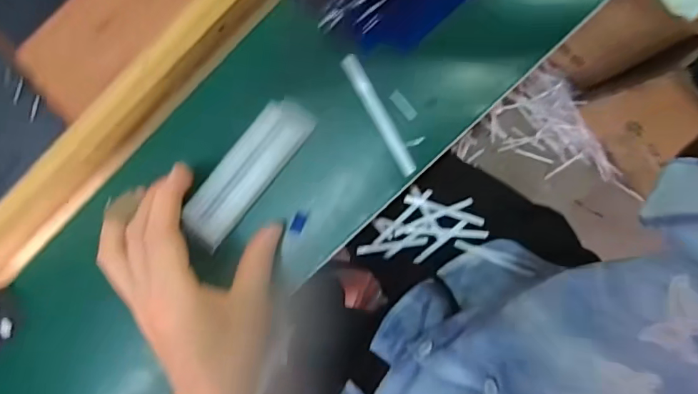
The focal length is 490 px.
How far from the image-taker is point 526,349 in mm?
270

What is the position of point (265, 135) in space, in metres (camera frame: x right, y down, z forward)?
(-0.049, -0.036, 0.286)

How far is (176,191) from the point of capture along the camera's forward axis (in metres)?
0.27

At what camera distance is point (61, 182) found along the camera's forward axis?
0.28 m

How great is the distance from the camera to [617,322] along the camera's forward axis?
0.26 meters

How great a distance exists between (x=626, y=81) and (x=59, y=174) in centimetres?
81.0

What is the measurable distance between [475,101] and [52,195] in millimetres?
254

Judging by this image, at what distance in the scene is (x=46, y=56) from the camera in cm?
28.7

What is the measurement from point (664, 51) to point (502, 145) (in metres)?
0.37

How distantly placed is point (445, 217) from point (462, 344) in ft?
0.54

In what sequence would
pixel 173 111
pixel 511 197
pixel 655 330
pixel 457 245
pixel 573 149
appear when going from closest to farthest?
1. pixel 655 330
2. pixel 173 111
3. pixel 457 245
4. pixel 511 197
5. pixel 573 149

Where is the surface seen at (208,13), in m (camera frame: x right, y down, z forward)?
(-0.075, -0.097, 0.261)

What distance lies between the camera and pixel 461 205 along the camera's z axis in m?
0.47

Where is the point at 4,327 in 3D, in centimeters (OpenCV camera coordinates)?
(-22.7, 8.6, 32.3)

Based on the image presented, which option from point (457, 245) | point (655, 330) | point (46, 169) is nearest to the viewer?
point (655, 330)

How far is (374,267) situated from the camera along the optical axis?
0.49 metres

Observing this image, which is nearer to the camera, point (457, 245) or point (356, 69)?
point (356, 69)

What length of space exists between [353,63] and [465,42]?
2.68 inches

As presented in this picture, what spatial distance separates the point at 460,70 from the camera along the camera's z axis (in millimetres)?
296

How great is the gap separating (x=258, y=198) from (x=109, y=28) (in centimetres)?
12.9

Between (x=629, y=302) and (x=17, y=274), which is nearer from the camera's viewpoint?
(x=629, y=302)

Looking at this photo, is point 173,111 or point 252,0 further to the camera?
point 173,111

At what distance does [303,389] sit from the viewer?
47.0cm
